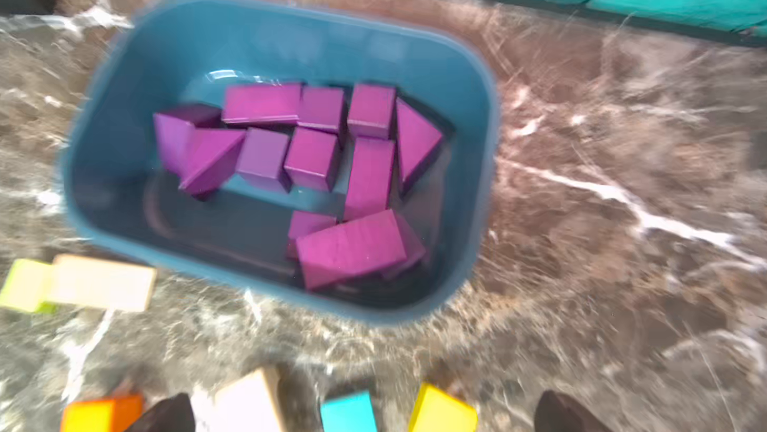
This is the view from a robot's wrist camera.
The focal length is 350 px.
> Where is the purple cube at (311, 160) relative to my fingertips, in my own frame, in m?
left by 0.032 m / up by 0.013 m / forward by 0.162 m
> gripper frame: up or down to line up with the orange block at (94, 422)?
down
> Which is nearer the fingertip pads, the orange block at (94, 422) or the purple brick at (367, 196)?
the purple brick
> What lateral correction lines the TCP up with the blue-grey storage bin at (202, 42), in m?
left by 0.118 m
